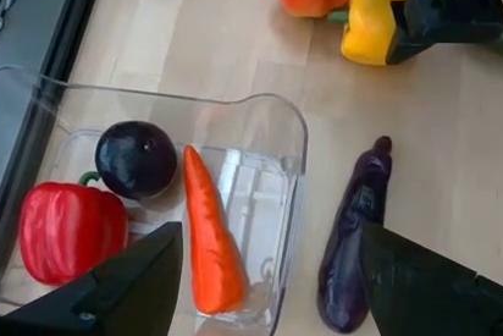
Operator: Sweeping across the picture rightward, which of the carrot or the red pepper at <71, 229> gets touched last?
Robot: the carrot
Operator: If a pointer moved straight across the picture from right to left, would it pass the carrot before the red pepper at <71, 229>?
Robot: yes
